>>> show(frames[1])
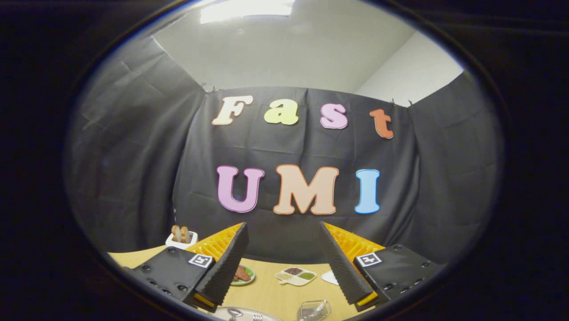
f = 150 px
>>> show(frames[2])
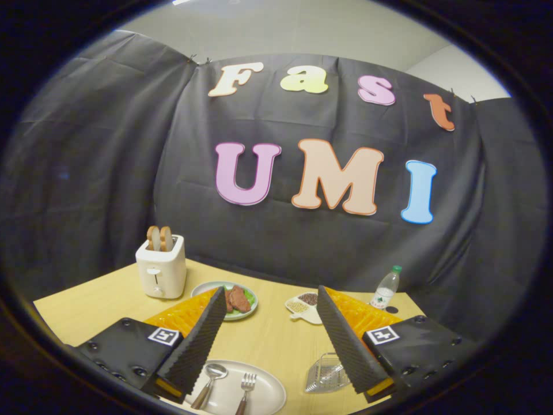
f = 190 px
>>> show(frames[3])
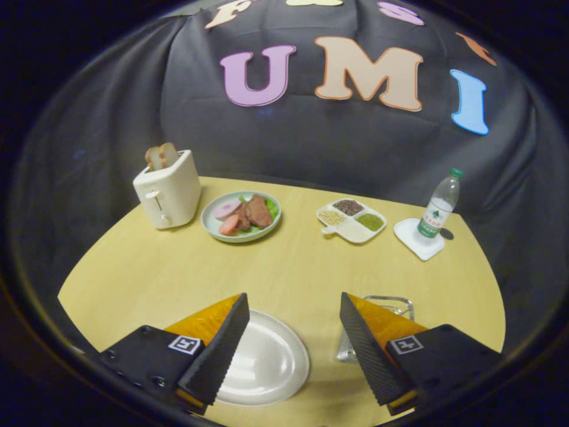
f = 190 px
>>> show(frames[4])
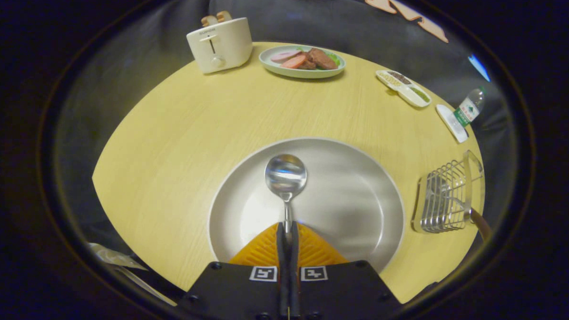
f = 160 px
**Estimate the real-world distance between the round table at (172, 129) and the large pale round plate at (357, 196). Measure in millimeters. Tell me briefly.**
~325 mm

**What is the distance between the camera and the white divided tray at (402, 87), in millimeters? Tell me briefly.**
Around 268 mm.

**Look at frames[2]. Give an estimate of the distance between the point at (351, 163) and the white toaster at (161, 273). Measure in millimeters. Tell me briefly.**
The distance is about 782 mm.

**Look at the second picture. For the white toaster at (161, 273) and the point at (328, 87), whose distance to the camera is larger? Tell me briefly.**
The point at (328, 87).

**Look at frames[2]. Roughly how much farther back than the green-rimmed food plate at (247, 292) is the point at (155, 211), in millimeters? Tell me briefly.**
By about 342 mm.

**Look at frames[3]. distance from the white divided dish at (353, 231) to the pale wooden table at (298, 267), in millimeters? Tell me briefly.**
Around 165 mm.

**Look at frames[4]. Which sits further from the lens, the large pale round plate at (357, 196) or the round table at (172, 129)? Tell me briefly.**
Farther: the round table

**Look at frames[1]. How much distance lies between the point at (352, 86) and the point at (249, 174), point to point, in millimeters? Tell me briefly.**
My estimate is 2616 mm.

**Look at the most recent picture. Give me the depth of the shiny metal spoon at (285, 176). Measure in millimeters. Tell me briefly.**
Estimated at 165 mm.

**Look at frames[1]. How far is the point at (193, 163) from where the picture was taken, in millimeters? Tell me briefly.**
Depth: 851 mm.

